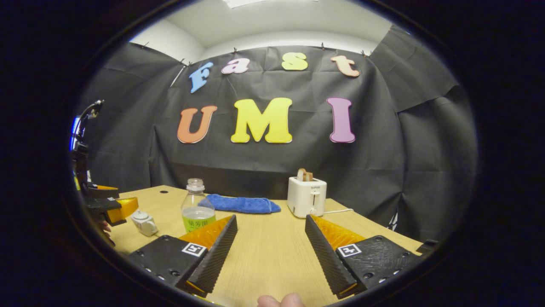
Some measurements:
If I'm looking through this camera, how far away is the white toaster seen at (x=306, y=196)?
47.0 cm.
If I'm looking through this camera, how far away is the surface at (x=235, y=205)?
56.3 cm.
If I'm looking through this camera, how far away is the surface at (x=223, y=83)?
88.9 cm.
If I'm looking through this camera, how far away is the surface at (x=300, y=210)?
47.6 cm.
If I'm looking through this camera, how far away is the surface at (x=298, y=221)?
44.9 cm.
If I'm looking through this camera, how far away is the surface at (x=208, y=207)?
20.3 cm.
